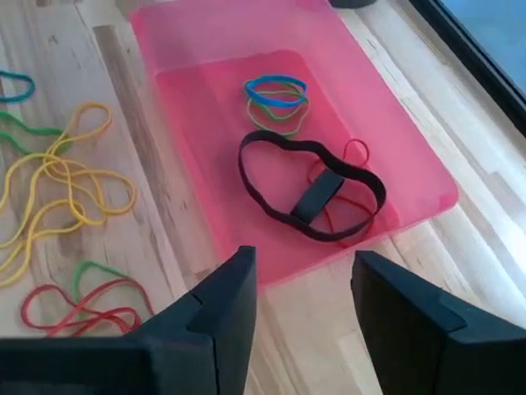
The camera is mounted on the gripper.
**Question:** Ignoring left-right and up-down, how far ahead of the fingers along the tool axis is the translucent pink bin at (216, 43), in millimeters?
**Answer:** 288

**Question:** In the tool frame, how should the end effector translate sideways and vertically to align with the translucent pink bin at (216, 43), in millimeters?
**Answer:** 70 to the left and 76 up

